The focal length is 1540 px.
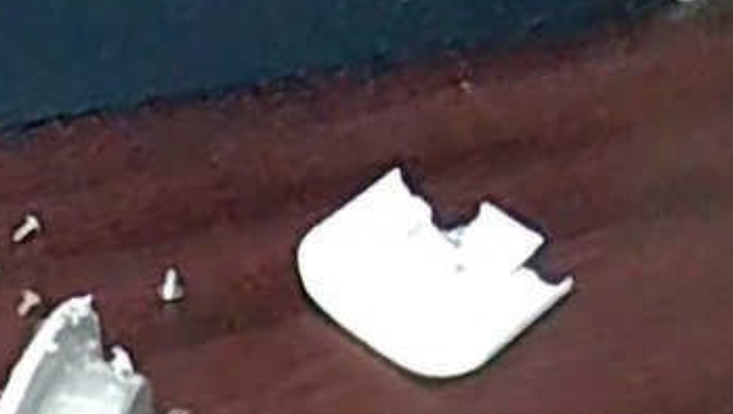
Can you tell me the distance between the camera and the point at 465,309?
19.81 inches

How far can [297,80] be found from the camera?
23.82 inches

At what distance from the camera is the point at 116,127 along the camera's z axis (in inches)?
22.78

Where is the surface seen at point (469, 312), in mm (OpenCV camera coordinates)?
(34, 34, 502)

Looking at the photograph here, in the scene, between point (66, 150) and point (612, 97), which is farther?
point (612, 97)

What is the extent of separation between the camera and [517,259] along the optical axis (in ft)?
1.74

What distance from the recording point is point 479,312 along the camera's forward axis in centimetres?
50.2

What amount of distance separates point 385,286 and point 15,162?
0.478 ft

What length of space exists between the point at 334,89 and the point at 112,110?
0.09m

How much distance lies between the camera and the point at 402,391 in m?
0.49

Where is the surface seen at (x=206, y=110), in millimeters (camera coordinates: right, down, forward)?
(-61, -37, 591)

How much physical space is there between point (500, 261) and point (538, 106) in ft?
0.43

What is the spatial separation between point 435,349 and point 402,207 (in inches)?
2.65

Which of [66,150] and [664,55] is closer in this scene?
[66,150]

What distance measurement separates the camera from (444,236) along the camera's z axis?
1.761 feet

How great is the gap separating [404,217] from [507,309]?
0.179 feet

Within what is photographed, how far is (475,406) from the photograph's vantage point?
0.48m

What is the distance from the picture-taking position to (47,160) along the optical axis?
557mm

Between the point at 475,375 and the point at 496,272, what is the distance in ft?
0.16

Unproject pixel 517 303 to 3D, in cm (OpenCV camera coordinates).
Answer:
(5.0, 3.2, 50.5)
